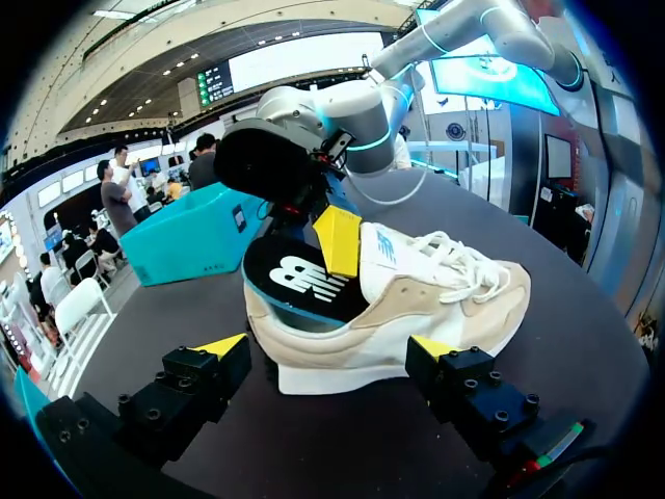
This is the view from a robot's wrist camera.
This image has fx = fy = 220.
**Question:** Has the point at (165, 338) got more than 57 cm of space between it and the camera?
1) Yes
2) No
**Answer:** 2

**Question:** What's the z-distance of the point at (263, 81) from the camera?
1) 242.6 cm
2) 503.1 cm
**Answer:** 2

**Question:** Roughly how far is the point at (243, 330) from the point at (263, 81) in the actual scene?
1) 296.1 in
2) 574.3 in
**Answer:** 1

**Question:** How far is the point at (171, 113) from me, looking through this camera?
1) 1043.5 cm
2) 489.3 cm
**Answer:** 2

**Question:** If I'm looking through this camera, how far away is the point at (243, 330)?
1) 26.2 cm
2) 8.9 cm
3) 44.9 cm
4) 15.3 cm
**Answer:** 1

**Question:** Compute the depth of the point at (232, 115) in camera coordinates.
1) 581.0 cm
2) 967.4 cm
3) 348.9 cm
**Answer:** 1

